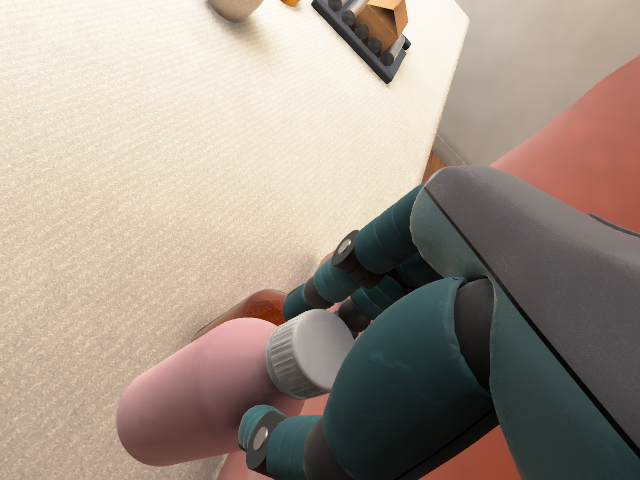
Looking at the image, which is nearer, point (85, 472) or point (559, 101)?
point (85, 472)

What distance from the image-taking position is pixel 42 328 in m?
0.441

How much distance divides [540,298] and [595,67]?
2.694m

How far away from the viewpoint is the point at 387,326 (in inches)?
3.46

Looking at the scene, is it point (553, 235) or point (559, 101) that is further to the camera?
point (559, 101)

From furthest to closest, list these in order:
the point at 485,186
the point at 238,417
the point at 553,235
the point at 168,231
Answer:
the point at 168,231, the point at 238,417, the point at 485,186, the point at 553,235

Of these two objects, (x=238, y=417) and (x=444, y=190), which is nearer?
(x=444, y=190)

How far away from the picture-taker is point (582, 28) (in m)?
2.150

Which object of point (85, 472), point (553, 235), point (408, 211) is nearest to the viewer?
point (553, 235)

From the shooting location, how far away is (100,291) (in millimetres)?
489

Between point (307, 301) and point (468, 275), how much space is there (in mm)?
91

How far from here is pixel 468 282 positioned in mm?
93

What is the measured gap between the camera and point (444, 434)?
8.1 centimetres

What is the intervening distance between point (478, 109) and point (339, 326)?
2.685 meters

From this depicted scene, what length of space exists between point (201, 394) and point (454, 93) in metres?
2.672

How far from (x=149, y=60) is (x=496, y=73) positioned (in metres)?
2.201

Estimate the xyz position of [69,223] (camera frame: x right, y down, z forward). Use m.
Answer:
(-0.278, -0.018, 0.499)

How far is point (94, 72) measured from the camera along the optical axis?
60.3 cm

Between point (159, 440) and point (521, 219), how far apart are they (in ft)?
0.602

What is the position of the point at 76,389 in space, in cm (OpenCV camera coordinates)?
(-23.6, 14.5, 43.7)

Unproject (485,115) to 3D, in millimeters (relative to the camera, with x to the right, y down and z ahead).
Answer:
(948, -713, 2578)

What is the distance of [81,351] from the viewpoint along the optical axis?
0.453 m

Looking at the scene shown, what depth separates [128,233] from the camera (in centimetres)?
53.7
